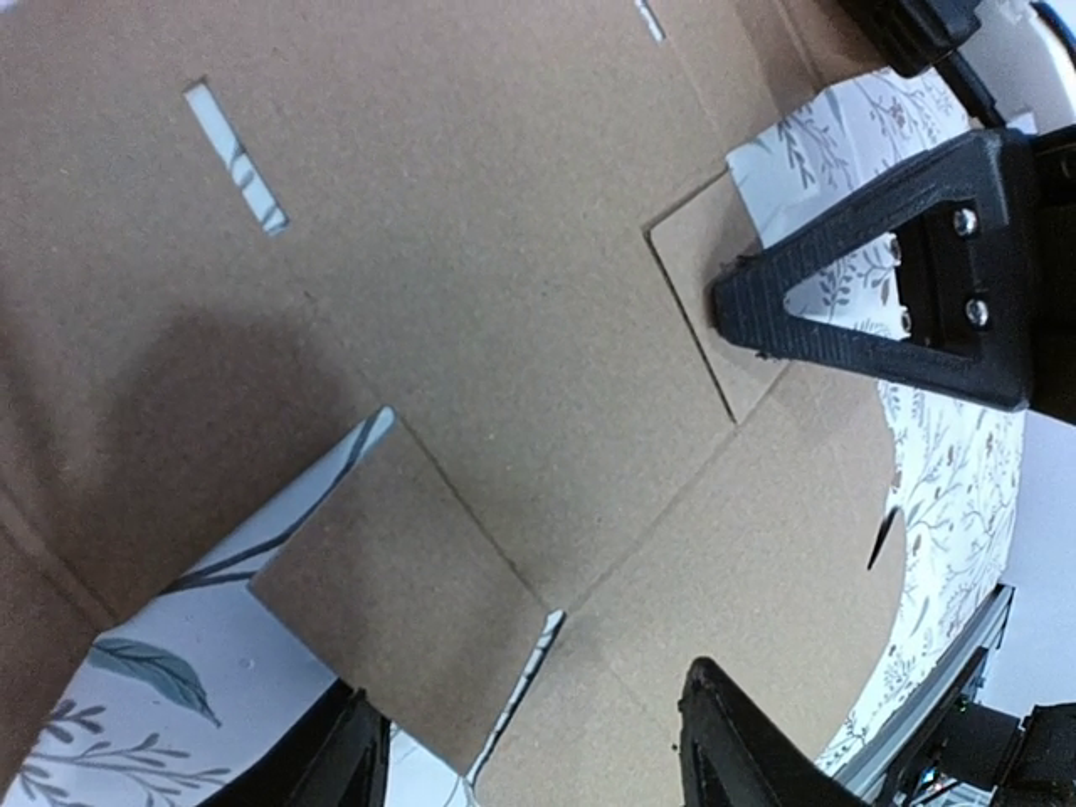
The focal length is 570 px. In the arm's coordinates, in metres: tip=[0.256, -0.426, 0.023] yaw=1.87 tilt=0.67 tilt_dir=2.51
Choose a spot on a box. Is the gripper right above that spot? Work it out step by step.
Box: at (473, 234)
Spot straight below the gripper: (481, 645)
Gap right in the image ≈ -0.002 m
Gap up in the image ≈ 0.082 m
Image right, in the arm's axes = (cos(yaw), sin(yaw)) = (cos(1.87), sin(1.87)) = (-0.295, 0.956)
Image up, in the arm's axes = (-sin(yaw), cos(yaw)) = (-0.956, -0.295)
Move = gap right × image right + gap up × image up = -0.002 × (-0.295, 0.956) + 0.082 × (-0.956, -0.295) = (-0.078, -0.026) m
Target = tip + move = (0.256, -0.426) + (-0.078, -0.026) = (0.178, -0.452) m
Distance to move = √((-0.078)² + (-0.026)²) = 0.082 m
Lined up (within 0.02 m)? 0.082 ≥ 0.02, so no
